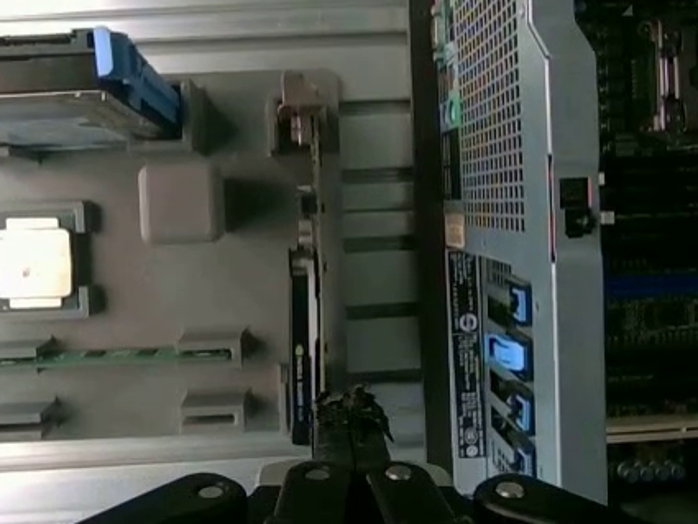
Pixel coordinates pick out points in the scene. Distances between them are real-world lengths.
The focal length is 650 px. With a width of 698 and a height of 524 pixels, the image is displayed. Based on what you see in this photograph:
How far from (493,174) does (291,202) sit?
0.133 m

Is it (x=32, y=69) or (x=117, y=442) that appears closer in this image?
(x=32, y=69)

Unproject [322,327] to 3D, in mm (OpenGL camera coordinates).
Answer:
(-12, -30, -301)

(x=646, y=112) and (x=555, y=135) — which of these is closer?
(x=555, y=135)

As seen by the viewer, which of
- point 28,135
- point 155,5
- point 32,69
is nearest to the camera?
point 32,69

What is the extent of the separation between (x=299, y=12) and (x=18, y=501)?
0.332 metres

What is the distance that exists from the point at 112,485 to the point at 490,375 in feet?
0.752

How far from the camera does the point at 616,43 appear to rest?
1.186ft

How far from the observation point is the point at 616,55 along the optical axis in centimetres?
36.2

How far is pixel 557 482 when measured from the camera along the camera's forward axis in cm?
22.4

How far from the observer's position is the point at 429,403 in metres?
0.379

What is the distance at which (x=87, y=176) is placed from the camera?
1.178 ft

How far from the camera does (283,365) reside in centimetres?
37.6

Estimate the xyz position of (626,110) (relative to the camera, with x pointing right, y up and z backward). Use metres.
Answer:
(0.156, 0.085, -0.365)

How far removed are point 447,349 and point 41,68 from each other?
0.842 feet

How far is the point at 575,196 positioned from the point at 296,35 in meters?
0.215

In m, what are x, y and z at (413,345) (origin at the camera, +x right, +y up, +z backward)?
(0.037, -0.049, -0.387)

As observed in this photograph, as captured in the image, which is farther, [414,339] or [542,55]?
[414,339]

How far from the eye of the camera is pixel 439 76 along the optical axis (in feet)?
1.161

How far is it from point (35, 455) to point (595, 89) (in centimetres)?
35.6

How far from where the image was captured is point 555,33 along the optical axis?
0.719 feet

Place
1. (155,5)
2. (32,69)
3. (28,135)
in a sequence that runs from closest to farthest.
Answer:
(32,69)
(28,135)
(155,5)

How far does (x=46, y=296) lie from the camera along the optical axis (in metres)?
0.348
